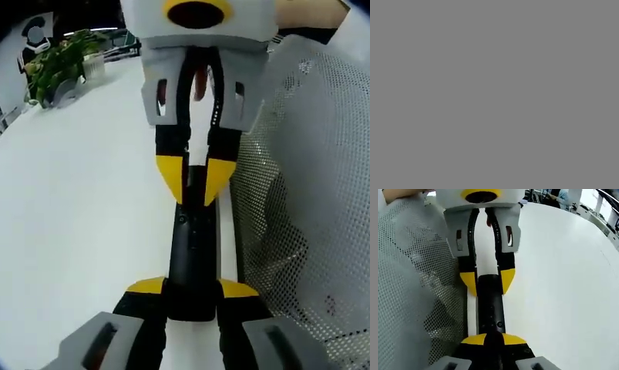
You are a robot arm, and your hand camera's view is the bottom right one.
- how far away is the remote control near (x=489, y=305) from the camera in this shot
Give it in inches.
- about 5.9 inches
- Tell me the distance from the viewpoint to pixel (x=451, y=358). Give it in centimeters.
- about 5.0 centimeters
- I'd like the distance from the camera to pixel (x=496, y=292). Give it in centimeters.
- about 16.4 centimeters
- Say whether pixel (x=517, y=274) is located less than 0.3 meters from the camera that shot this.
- yes
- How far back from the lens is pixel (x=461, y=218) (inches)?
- about 3.7 inches
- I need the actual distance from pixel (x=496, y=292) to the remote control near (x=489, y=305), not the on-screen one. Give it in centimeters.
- about 2.6 centimeters
